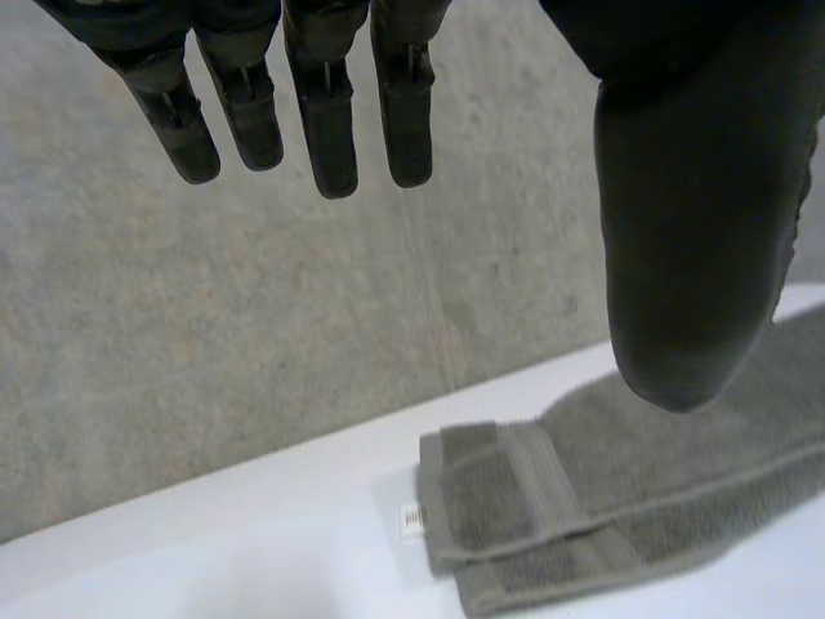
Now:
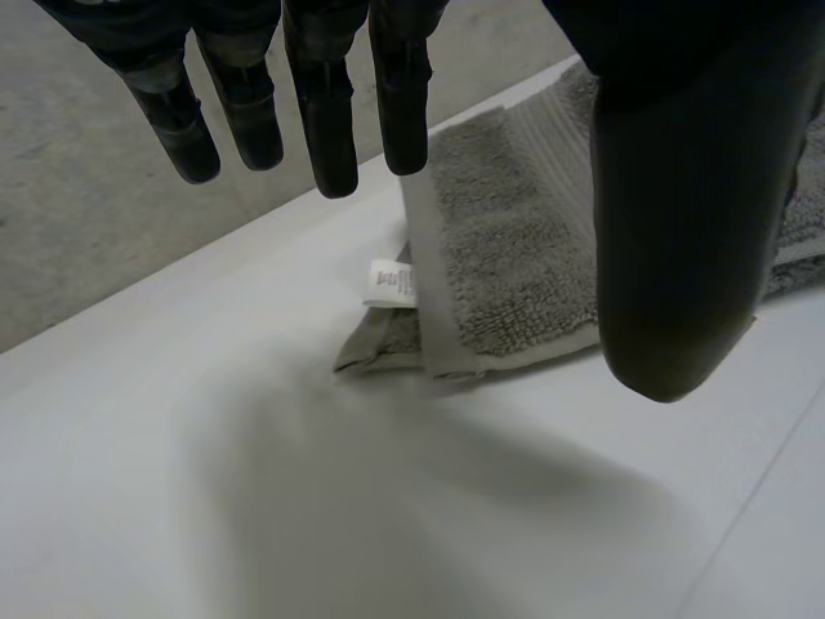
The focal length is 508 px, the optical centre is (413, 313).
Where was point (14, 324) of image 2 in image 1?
[265, 439]
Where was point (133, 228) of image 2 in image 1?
[363, 384]
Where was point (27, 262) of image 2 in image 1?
[288, 396]
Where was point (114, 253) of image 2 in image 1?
[344, 400]
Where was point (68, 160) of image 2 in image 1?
[337, 328]
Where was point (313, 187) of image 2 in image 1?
[504, 375]
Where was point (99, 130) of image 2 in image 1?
[363, 310]
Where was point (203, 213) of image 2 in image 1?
[414, 381]
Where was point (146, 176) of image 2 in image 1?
[383, 346]
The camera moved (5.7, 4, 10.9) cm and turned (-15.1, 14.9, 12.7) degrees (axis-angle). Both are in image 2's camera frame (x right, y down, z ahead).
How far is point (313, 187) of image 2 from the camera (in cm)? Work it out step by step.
Match in image 1: (504, 375)
Lens distortion: small
Without the rotation = (504, 375) rotated by (15.1, -14.9, -12.7) degrees = (368, 234)
Disparity in x = 368 - 313 = 55 px
Pixels from centre = 368 - 413 = -45 px
Depth = (focal length * move right - pixels from centre * move ahead) / disparity = (508 * 5.7 - (-45) * 10.9) / 55 = (2895.6 - (-490.5)) / 55 = 3386.1 / 55 = 61.6 cm
